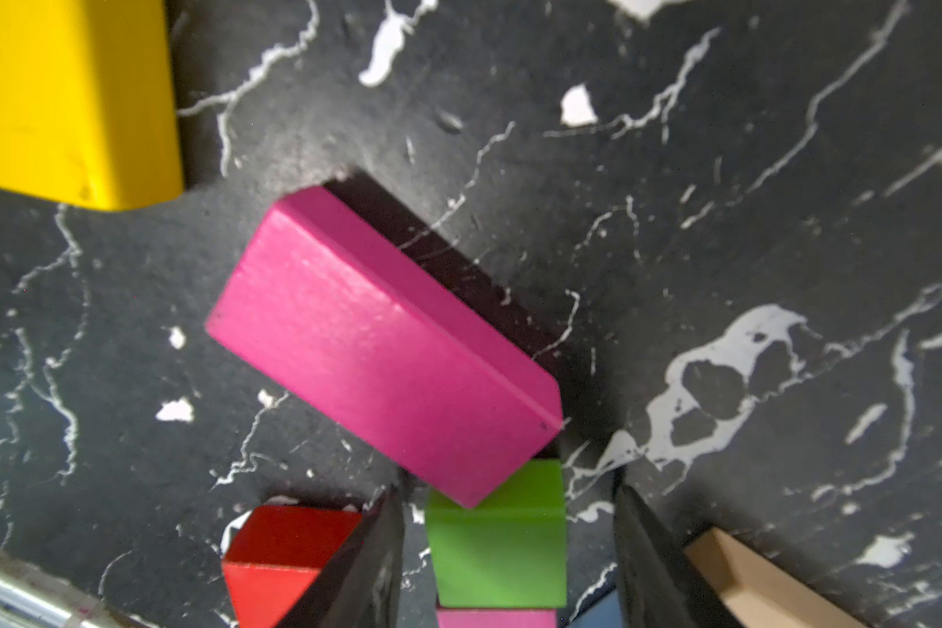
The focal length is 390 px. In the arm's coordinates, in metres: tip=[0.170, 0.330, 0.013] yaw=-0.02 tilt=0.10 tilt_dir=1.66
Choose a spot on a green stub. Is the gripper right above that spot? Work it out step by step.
Green stub: at (498, 541)
Spot straight below the gripper: (512, 507)
Offset right in the image ≈ -0.003 m
Offset up in the image ≈ 0.003 m
Image right, in the arm's axes = (cos(yaw), sin(yaw)) = (cos(-0.02), sin(-0.02)) = (1.000, -0.020)
Image up, in the arm's axes = (-sin(yaw), cos(yaw)) = (0.020, 1.000)
Move = offset right × image right + offset up × image up = -0.003 × (1.000, -0.020) + 0.003 × (0.020, 1.000) = (-0.003, 0.003) m
Target = tip + move = (0.170, 0.330) + (-0.003, 0.003) = (0.167, 0.333) m
Length of the move = √((-0.003)² + 0.003²) = 0.004 m
Lined up (within 0.02 m)? 0.004 < 0.02, so yes
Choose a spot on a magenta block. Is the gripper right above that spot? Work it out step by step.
Magenta block: at (386, 344)
Spot straight below the gripper: (512, 507)
Offset right in the image ≈ -0.021 m
Offset up in the image ≈ 0.050 m
Image right, in the arm's axes = (cos(yaw), sin(yaw)) = (cos(-0.02), sin(-0.02)) = (1.000, -0.020)
Image up, in the arm's axes = (-sin(yaw), cos(yaw)) = (0.020, 1.000)
Move = offset right × image right + offset up × image up = -0.021 × (1.000, -0.020) + 0.050 × (0.020, 1.000) = (-0.020, 0.050) m
Target = tip + move = (0.170, 0.330) + (-0.020, 0.050) = (0.150, 0.380) m
Length of the move = √((-0.020)² + 0.050²) = 0.054 m
Lined up (within 0.02 m)? 0.054 ≥ 0.02, so no
